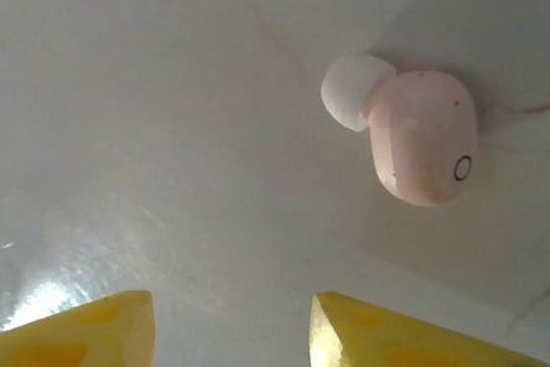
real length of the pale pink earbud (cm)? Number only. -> 2.6
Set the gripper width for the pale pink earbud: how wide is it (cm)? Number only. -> 1.6
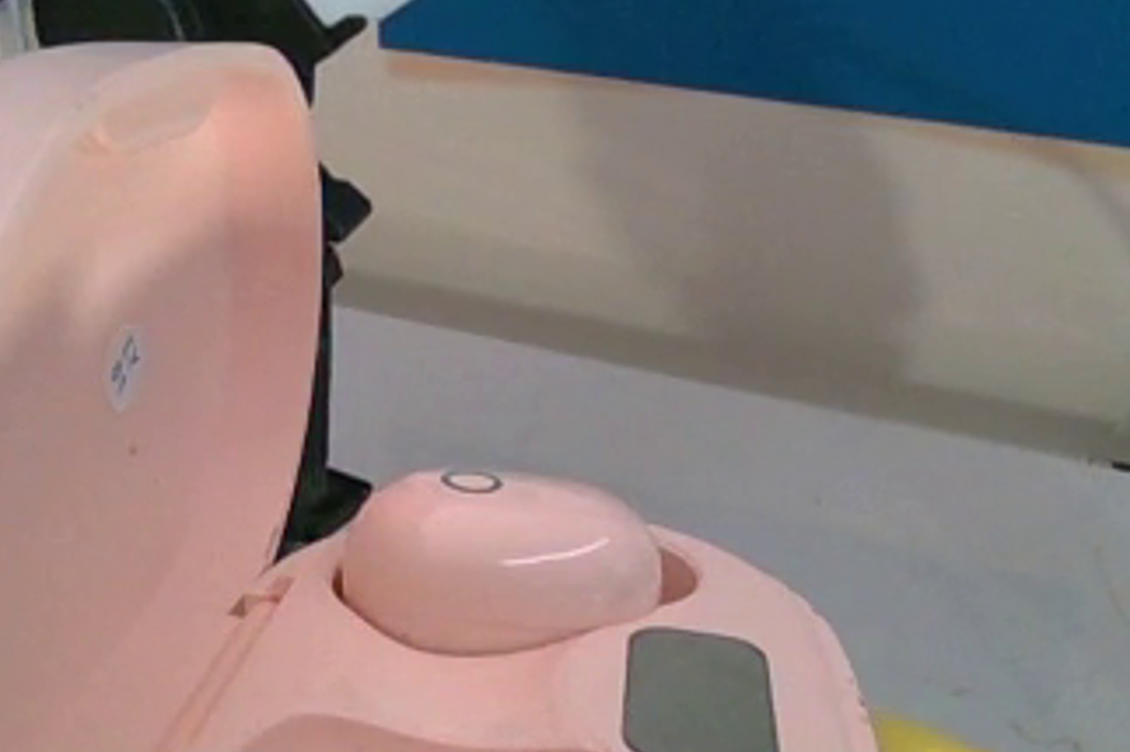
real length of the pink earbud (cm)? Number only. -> 2.1
